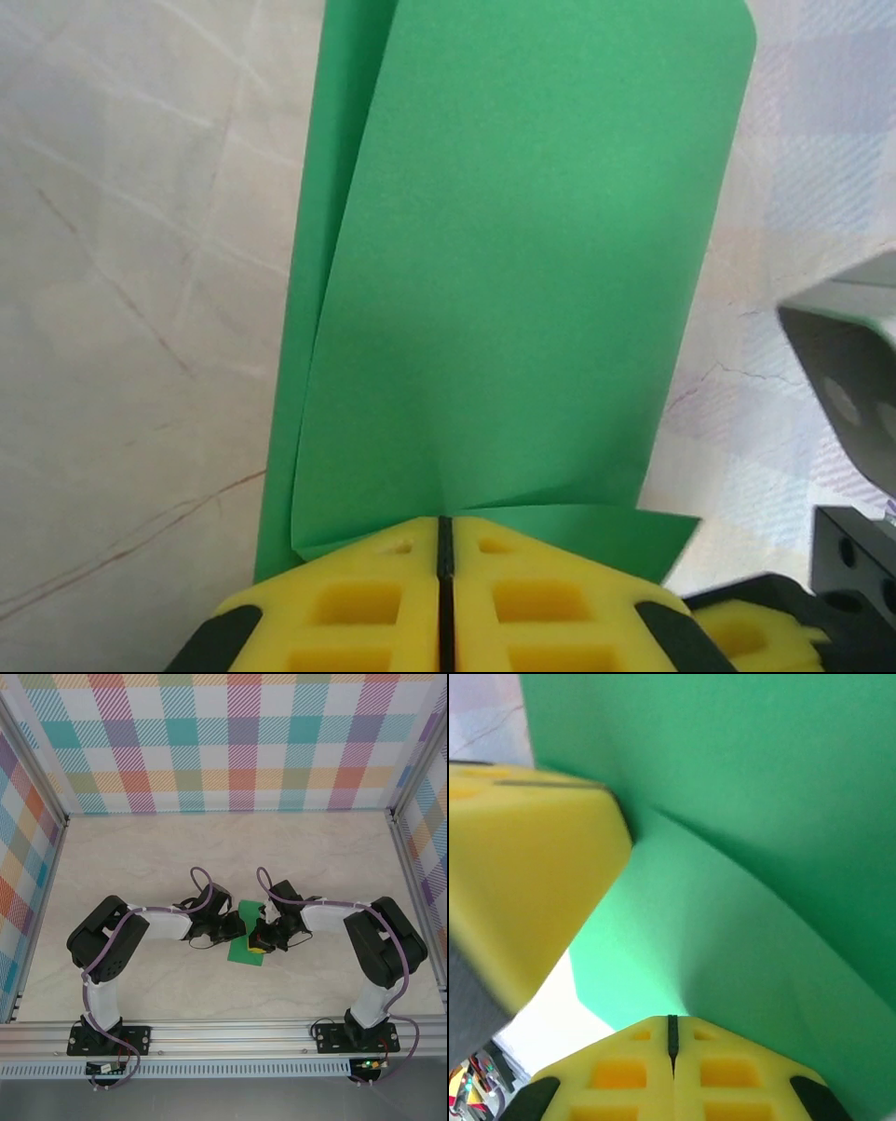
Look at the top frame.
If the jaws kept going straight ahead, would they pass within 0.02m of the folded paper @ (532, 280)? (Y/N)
N

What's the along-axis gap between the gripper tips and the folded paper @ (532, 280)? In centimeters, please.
about 2.2cm

